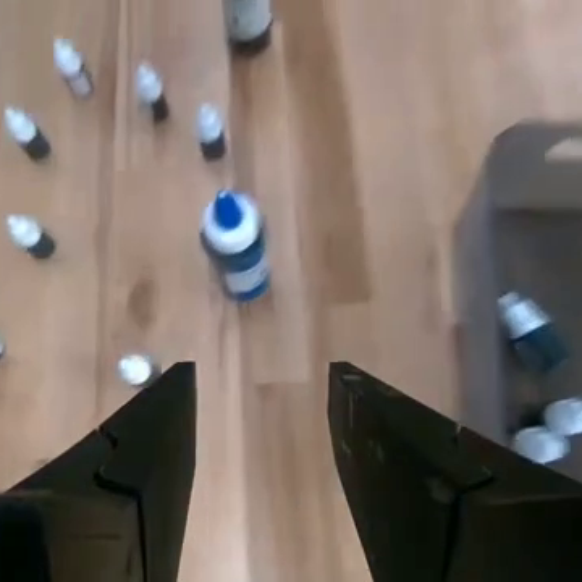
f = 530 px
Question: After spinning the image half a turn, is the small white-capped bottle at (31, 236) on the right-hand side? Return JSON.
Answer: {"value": "yes"}

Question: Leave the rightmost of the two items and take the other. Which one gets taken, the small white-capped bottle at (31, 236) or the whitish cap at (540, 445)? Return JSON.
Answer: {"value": "the small white-capped bottle"}

